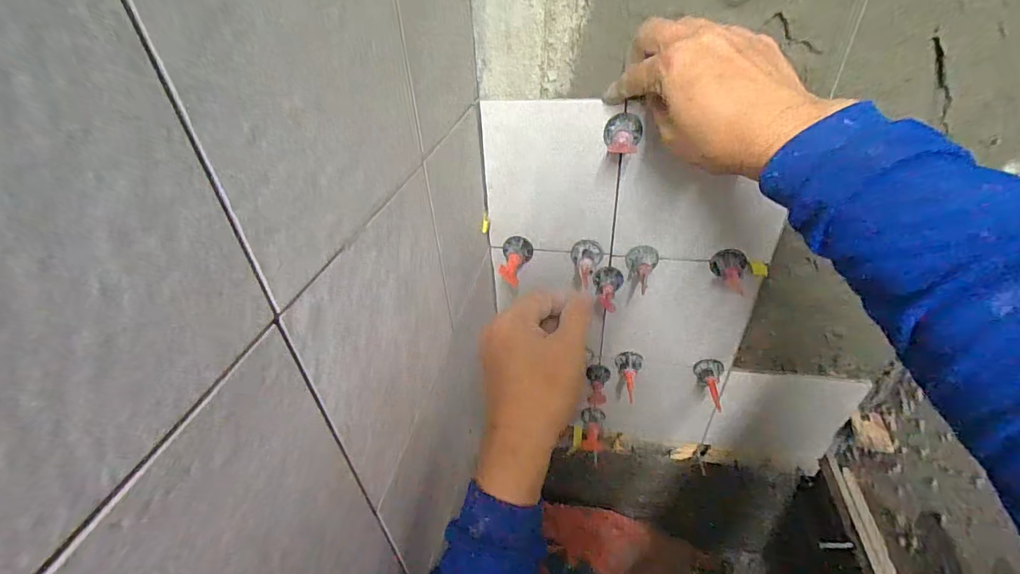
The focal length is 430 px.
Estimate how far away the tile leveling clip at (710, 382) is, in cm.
50.0
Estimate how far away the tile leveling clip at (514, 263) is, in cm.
45.0
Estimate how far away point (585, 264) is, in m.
0.422
